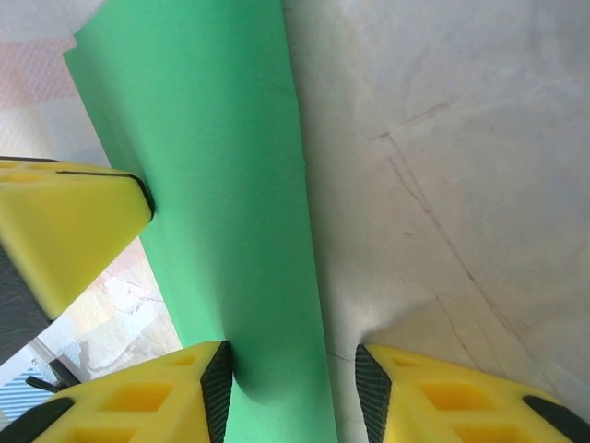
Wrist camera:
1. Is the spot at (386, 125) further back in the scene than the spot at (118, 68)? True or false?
false
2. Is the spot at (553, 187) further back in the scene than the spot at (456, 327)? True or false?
false
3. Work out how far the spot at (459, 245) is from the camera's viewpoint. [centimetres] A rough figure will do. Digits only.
6
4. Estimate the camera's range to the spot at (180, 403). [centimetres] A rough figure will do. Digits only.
6
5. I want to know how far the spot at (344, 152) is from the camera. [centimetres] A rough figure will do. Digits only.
7
